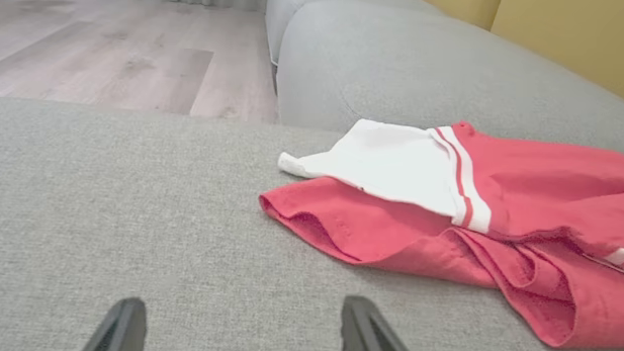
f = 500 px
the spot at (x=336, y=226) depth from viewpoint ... 26cm
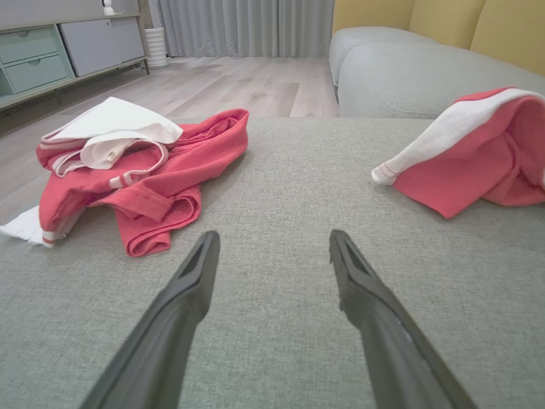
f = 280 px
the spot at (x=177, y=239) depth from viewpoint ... 21cm
